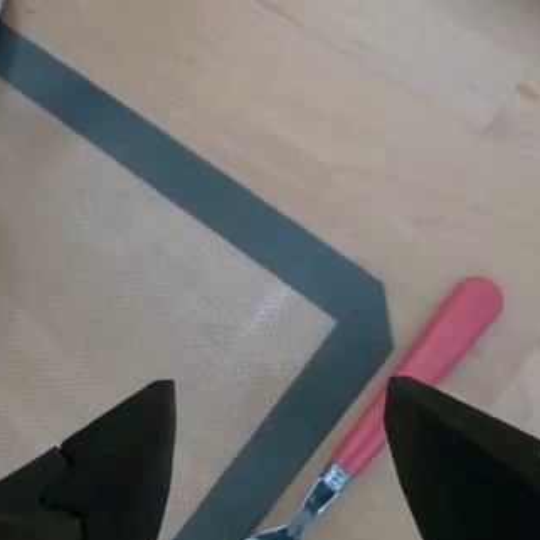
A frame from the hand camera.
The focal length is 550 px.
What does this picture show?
Two black gripper fingers are above a pale wooden surface, where a beige mat with a blue-grey border lies next to a metal utensil with a pinkish-red handle.

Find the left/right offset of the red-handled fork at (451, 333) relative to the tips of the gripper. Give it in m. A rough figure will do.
0.08 m right

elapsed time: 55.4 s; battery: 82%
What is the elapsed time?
55.4 s

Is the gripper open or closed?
The gripper is open, with a wide gap between its two fingers.

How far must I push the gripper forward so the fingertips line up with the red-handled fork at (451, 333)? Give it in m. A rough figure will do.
Around 0.11 m

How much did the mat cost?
The photo can't tell me that.

